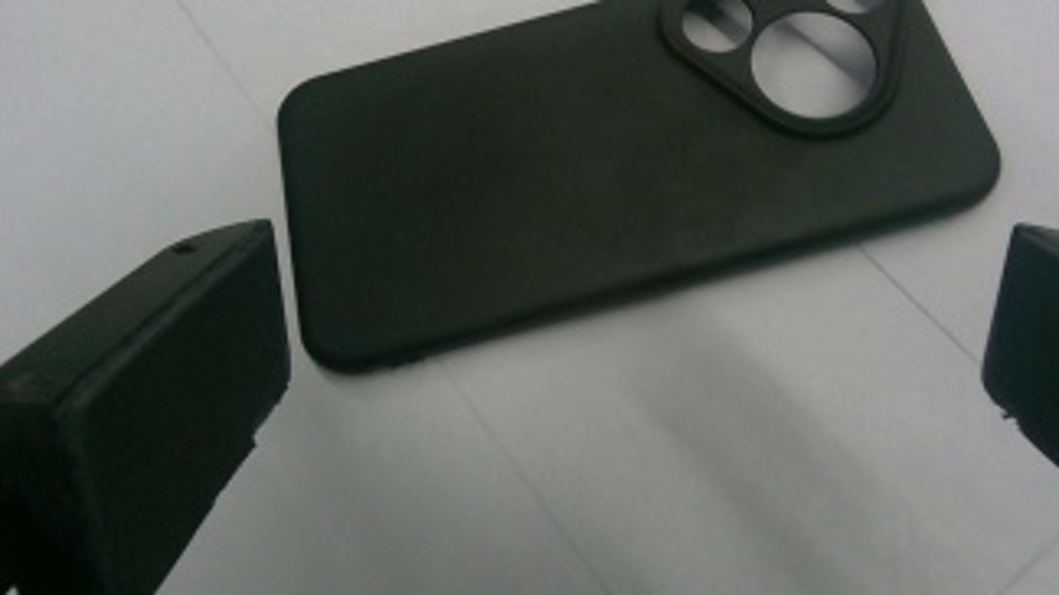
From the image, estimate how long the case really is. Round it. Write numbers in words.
sixteen centimetres

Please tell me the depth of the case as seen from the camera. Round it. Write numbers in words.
seventeen centimetres

